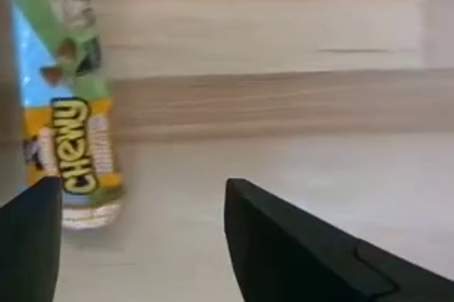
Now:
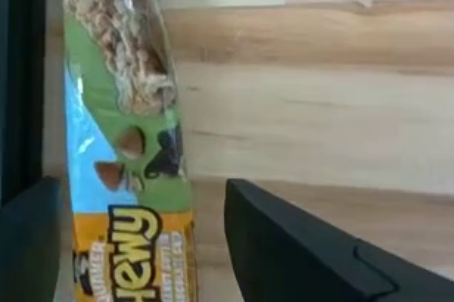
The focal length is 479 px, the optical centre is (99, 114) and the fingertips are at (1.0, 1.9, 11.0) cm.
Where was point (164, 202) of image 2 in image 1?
[91, 93]
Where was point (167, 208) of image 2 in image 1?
[94, 97]
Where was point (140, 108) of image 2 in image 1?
[70, 25]
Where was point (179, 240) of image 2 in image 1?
[103, 120]
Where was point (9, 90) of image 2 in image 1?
out of view
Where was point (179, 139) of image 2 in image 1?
[97, 48]
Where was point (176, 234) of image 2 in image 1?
[100, 116]
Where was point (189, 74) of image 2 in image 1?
[99, 3]
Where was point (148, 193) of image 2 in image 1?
[79, 87]
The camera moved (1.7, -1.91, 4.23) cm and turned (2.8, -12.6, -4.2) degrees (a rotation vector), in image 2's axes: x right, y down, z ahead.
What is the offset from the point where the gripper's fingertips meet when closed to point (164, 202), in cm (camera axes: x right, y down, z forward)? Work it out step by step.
Same point in image 1: (91, 93)
Lens distortion: small
Without the rotation = (91, 93) rotated by (-2.8, 12.6, 4.2) degrees = (198, 120)
Disparity in y = 120 - 202 = -82 px
Pixels from centre = 120 - 114 = 6 px
Depth = (focal length × move down - pixels from centre × move ahead) / disparity = (479 × (-1.91) - 6 × 4.23) / (-82) = (-914.89 - 25.38) / (-82) = -940.27 / (-82) = 11.5 cm
Right of the camera = (x - centre x) × depth / focal length = (164 - 99) × 11.5 / 479 = 1.6 cm
Down from the camera = (y - centre y) × depth / focal length = (202 - 114) × 11.5 / 479 = 2.1 cm
Offset = (right, down, depth) - fingertips = (1.6, 2.1, 11.5) - (1.0, 1.9, 11.0) = (0.6, 0.2, 0.5) cm
Would closing now pinch that exact spot? yes
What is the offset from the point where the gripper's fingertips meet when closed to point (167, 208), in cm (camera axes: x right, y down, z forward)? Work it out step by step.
Same point in image 1: (94, 97)
Lens distortion: small
Without the rotation = (94, 97) rotated by (-2.8, 12.6, 4.2) degrees = (201, 124)
Disparity in y = 124 - 208 = -84 px
Pixels from centre = 124 - 114 = 10 px
Depth = (focal length × move down - pixels from centre × move ahead) / disparity = (479 × (-1.91) - 10 × 4.23) / (-84) = (-914.89 - 42.3) / (-84) = -957.19 / (-84) = 11.4 cm
Right of the camera = (x - centre x) × depth / focal length = (167 - 99) × 11.4 / 479 = 1.6 cm
Down from the camera = (y - centre y) × depth / focal length = (208 - 114) × 11.4 / 479 = 2.2 cm
Offset = (right, down, depth) - fingertips = (1.6, 2.2, 11.4) - (1.0, 1.9, 11.0) = (0.6, 0.3, 0.4) cm
Would closing now pinch that exact spot? yes
